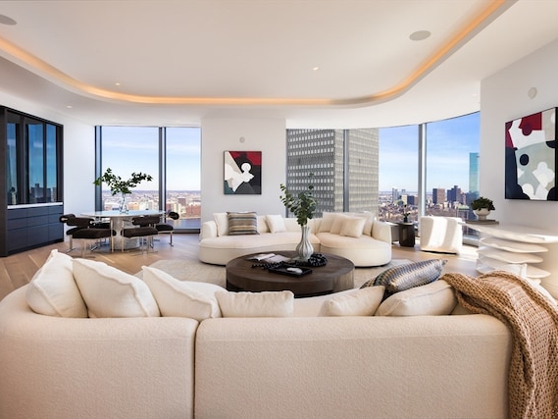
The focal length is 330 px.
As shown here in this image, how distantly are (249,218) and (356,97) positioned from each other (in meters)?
2.96

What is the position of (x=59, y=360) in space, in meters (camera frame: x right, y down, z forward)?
(-0.84, 0.58, 1.30)

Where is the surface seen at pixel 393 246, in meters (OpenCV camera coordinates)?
(2.49, 0.81, 7.03)

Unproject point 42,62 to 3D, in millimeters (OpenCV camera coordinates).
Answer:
(-3295, -2056, 4738)

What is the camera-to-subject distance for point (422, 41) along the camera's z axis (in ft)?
12.2

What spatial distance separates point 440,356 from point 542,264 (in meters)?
3.40

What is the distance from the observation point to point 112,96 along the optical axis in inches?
239

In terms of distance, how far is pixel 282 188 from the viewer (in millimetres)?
4533

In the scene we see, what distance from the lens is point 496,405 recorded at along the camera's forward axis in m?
1.31

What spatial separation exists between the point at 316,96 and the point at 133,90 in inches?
127

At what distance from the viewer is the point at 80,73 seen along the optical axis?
5.03 metres

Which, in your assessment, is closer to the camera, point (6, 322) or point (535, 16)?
point (6, 322)

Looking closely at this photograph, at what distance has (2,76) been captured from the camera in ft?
16.1

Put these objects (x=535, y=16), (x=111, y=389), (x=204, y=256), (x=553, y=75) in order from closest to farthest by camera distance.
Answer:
(x=111, y=389)
(x=535, y=16)
(x=553, y=75)
(x=204, y=256)

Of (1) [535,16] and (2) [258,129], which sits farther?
(2) [258,129]

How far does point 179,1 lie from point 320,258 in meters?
3.04

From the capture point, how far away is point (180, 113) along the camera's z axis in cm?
683

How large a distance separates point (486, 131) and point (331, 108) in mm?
2691

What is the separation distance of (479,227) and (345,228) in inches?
80.1

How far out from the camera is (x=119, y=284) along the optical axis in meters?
1.45

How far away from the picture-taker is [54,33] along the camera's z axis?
3.77m

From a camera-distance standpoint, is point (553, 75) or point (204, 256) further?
point (204, 256)

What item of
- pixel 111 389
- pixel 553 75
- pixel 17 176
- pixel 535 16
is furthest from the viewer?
pixel 17 176
